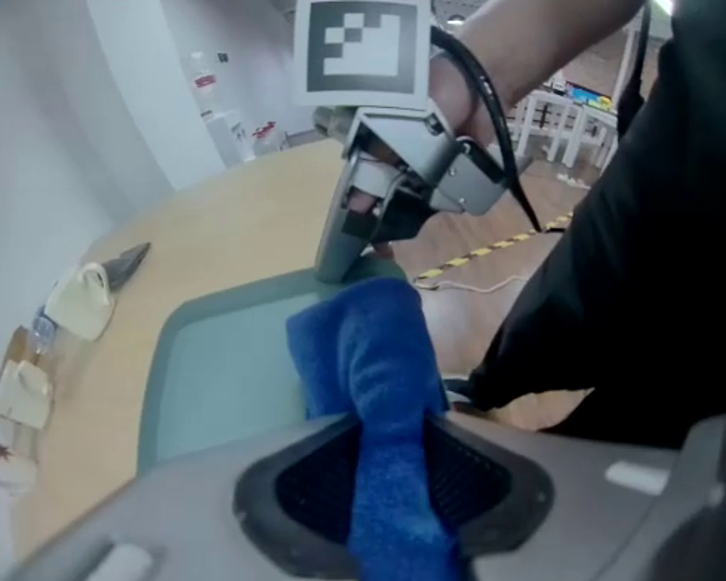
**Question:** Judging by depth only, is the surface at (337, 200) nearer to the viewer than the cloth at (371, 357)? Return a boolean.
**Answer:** False

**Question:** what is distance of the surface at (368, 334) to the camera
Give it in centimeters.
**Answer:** 11.3 centimeters.

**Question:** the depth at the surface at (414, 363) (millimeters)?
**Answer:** 107 millimeters.

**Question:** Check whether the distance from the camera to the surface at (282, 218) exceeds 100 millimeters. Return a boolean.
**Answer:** True

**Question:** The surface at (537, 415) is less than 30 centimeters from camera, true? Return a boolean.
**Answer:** False

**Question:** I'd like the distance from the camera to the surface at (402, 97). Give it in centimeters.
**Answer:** 9.2 centimeters.

